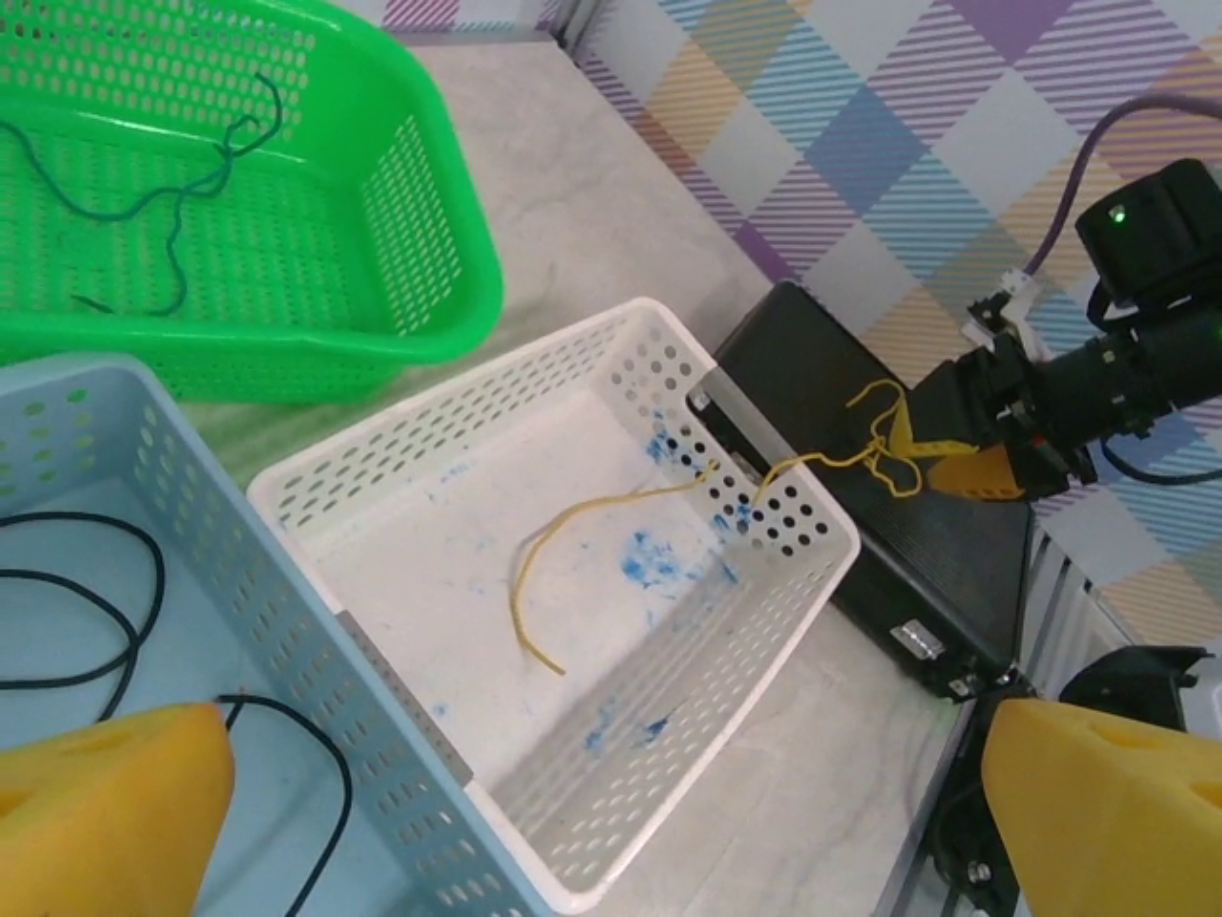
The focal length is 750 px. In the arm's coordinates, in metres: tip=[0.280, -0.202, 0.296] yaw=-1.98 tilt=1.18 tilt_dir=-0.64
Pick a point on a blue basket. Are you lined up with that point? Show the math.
Blue basket: pixel (100, 440)
Where the gripper would land if lowered straight down: below the image
Error right in the image ≈ -0.115 m
Error up in the image ≈ 0.170 m
Image right, in the arm's axes = (cos(yaw), sin(yaw)) = (cos(-1.98), sin(-1.98)) = (-0.398, -0.917)
Image up, in the arm's axes = (-sin(yaw), cos(yaw)) = (0.917, -0.398)
Move = error right * image right + error up * image up = -0.115 * (-0.398, -0.917) + 0.170 * (0.917, -0.398) = (0.202, 0.038) m
Goal = tip + move = (0.280, -0.202) + (0.202, 0.038) = (0.482, -0.164) m
Distance to move = sqrt(0.202^2 + 0.038^2) = 0.206 m
Lined up (within 0.02 m)? 0.206 >= 0.02, so no
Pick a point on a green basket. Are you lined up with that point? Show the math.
Green basket: pixel (340, 266)
Where the gripper would land if lowered straight down: below the image
Error right in the image ≈ -0.048 m
Error up in the image ≈ 0.360 m
Image right, in the arm's axes = (cos(yaw), sin(yaw)) = (cos(-1.98), sin(-1.98)) = (-0.398, -0.917)
Image up, in the arm's axes = (-sin(yaw), cos(yaw)) = (0.917, -0.398)
Move = error right * image right + error up * image up = -0.048 * (-0.398, -0.917) + 0.360 * (0.917, -0.398) = (0.349, -0.099) m
Goal = tip + move = (0.280, -0.202) + (0.349, -0.099) = (0.629, -0.301) m
Distance to move = sqrt(0.349^2 + (-0.099)^2) = 0.363 m
Lined up (within 0.02 m)? 0.363 >= 0.02, so no
